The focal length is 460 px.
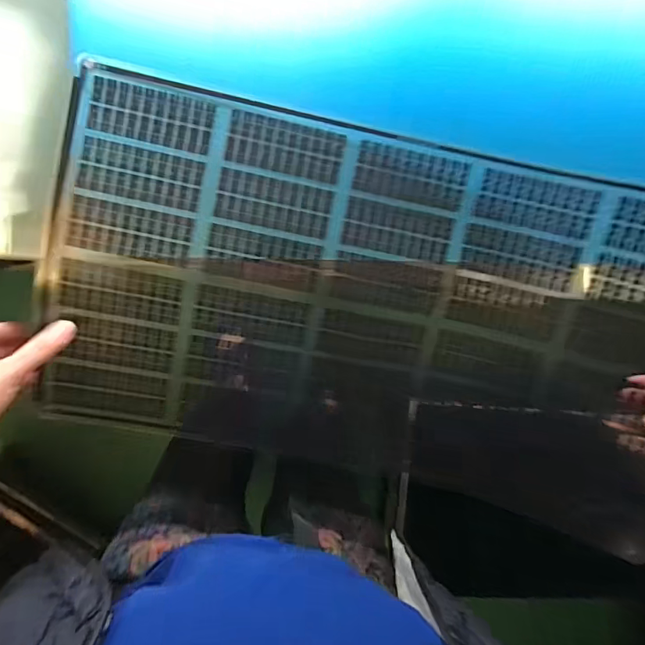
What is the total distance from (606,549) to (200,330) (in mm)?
443

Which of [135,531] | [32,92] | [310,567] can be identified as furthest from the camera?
[135,531]

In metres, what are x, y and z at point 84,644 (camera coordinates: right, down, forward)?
(-0.105, 0.141, 0.214)

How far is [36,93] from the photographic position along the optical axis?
386 millimetres

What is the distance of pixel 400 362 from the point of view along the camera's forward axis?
467mm

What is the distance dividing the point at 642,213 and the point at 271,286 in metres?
0.332

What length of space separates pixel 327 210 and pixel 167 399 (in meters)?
0.242

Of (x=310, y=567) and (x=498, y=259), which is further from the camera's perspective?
(x=498, y=259)

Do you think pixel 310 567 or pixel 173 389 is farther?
pixel 173 389

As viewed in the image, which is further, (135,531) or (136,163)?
(135,531)

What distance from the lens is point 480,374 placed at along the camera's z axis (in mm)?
474

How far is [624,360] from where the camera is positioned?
43.4 cm

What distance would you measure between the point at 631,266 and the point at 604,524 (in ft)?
0.827

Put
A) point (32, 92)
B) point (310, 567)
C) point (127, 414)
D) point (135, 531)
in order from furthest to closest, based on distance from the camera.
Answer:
point (135, 531) → point (127, 414) → point (32, 92) → point (310, 567)

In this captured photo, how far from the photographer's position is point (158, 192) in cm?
39.6

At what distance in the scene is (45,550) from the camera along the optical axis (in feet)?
3.142

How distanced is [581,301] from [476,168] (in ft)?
0.521

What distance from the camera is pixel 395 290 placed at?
0.440 m

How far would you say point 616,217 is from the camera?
40.5 cm

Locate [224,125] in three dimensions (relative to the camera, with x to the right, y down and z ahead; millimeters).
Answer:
(-86, -176, 394)

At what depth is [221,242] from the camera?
1.340ft

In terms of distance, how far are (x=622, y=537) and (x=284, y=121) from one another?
1.653 ft

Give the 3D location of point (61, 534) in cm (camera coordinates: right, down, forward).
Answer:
(-55.0, 44.0, 100.3)
